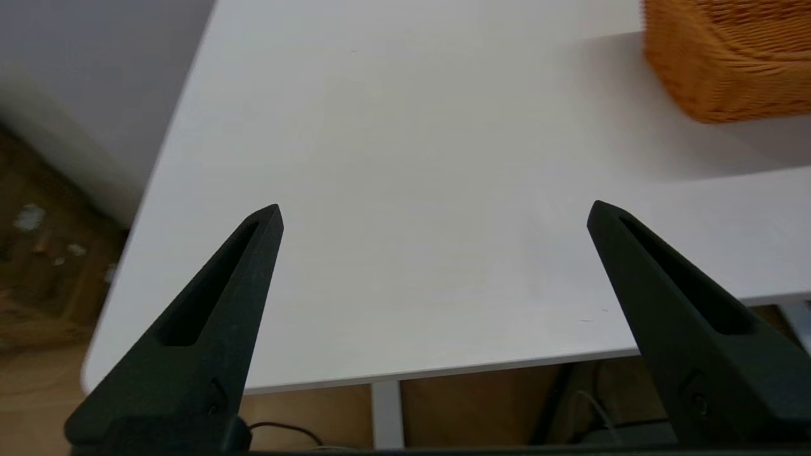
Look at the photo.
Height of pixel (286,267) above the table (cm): 0.0
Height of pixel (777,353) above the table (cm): 19.7
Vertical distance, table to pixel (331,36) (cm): 0.0
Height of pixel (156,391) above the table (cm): 21.0
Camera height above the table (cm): 27.3
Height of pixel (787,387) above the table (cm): 20.0
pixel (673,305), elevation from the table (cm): 18.9
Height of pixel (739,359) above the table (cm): 19.8
